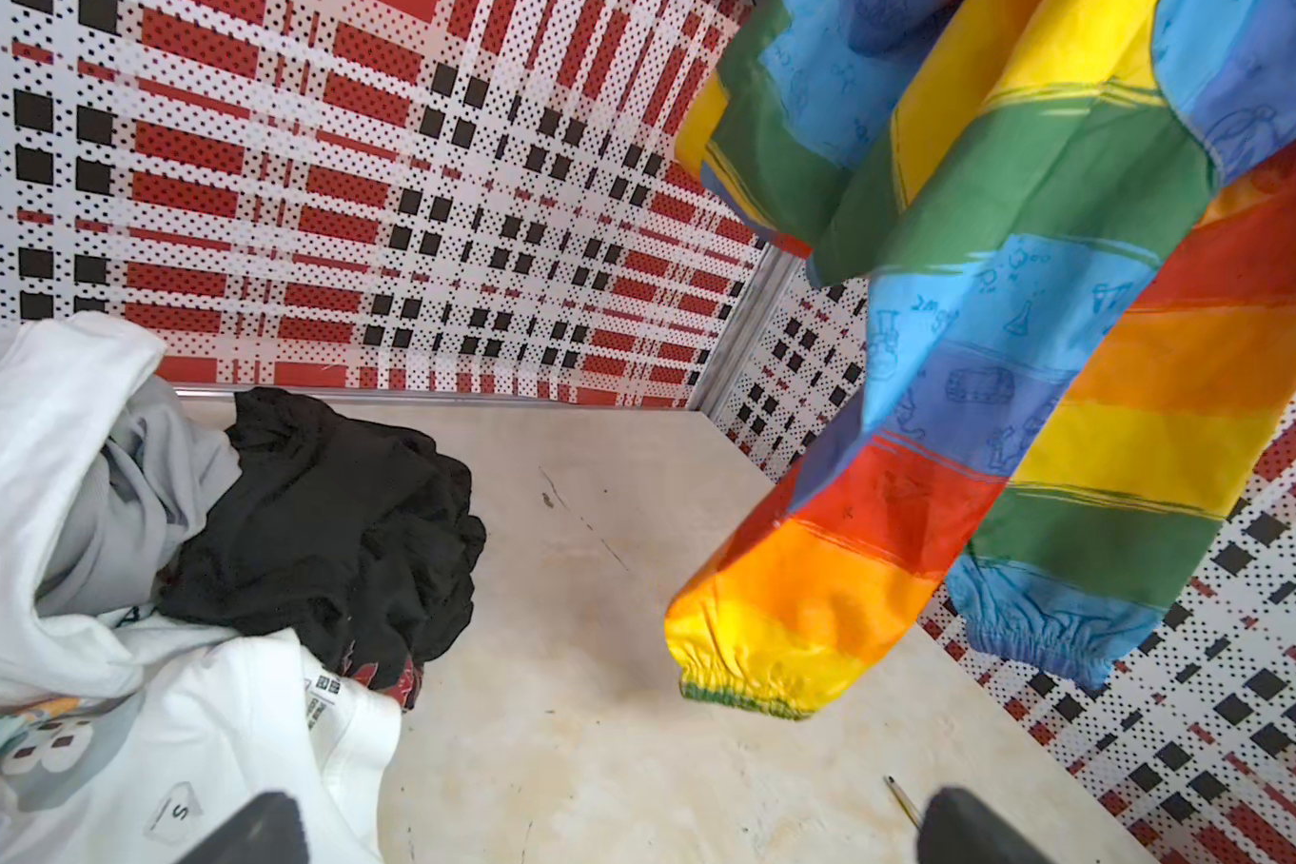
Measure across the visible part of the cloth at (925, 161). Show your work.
True size ~ 21.0 cm
Endpoints: (764, 4), (1105, 336)
Size in pixels = sqrt((1105 - 764)**2 + (336 - 4)**2) = 476 px
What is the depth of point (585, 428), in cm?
76.1
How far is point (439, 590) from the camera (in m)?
0.368
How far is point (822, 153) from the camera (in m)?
0.325
